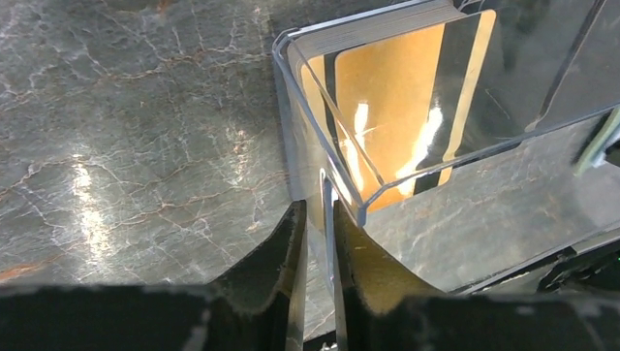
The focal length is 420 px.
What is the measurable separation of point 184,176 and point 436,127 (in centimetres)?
10.1

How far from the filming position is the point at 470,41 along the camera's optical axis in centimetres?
14.8

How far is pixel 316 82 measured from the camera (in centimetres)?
13.2

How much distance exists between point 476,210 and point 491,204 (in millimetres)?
12

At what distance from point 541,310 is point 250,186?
14.0 centimetres

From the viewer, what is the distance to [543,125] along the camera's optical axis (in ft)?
0.708

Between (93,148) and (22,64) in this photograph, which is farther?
(93,148)

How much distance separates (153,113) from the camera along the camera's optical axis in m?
0.125

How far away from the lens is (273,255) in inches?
3.72

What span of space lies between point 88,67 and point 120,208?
0.057 metres

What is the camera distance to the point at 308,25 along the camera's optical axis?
122 mm

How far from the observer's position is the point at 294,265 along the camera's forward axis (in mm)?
91

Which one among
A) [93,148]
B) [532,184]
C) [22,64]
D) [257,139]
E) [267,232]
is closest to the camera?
[22,64]

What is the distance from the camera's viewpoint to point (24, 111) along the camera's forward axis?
0.110 metres

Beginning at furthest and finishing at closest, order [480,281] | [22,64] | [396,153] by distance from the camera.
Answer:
[480,281], [396,153], [22,64]

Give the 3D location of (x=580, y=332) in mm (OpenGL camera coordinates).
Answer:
(20, -12, -31)

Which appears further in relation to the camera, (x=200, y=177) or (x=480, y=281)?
(x=480, y=281)

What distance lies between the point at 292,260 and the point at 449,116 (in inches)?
4.31

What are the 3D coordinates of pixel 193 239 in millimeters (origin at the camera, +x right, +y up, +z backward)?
(-48, -27, -177)

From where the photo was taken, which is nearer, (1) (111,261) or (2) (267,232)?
(1) (111,261)

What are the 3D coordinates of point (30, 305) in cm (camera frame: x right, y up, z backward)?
(-2.2, -1.0, -3.4)

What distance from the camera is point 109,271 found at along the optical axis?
0.172 meters

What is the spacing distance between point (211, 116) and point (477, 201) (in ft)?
0.616
